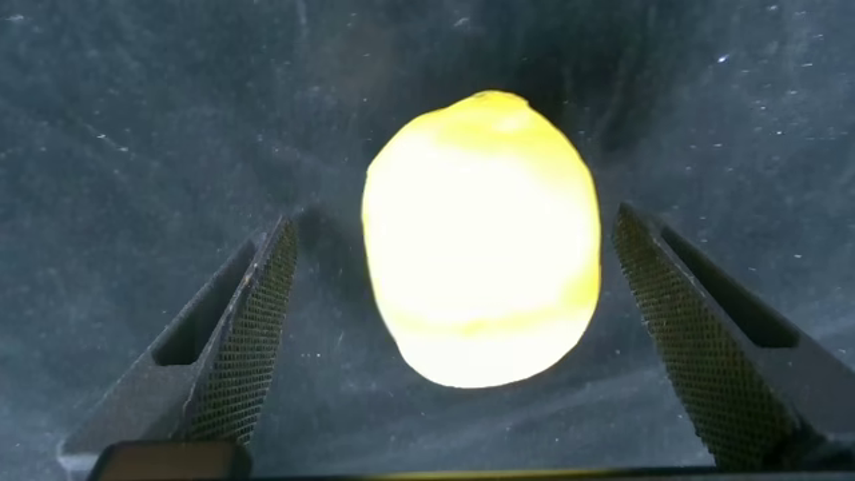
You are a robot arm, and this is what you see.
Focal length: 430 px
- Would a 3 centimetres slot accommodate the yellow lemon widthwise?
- No.
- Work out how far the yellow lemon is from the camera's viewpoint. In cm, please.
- 9.3 centimetres.
